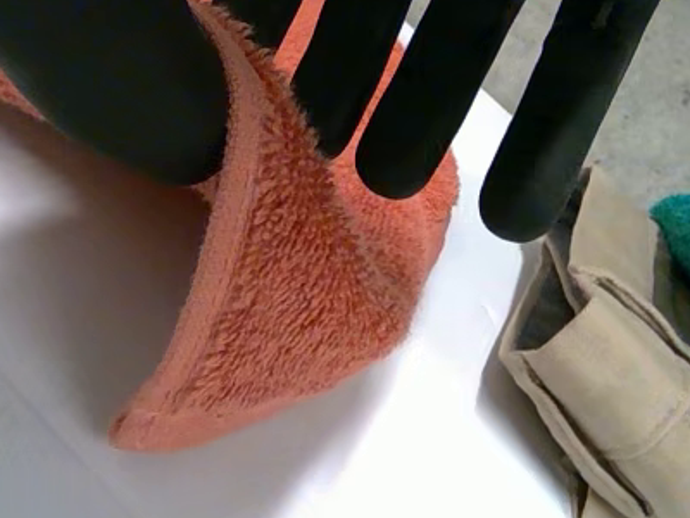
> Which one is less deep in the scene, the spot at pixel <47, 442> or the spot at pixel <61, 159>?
the spot at pixel <47, 442>
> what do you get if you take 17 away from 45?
45 minus 17 is 28.
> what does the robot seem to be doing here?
it seems to be picking up or handling an orange terry cloth with its black fingers.
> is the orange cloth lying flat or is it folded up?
it isn't flat, it's bent and partly folded over near the black fingers.
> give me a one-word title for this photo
laundry
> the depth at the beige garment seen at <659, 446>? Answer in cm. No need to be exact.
approximately 19cm
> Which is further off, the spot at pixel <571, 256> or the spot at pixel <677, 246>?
the spot at pixel <677, 246>
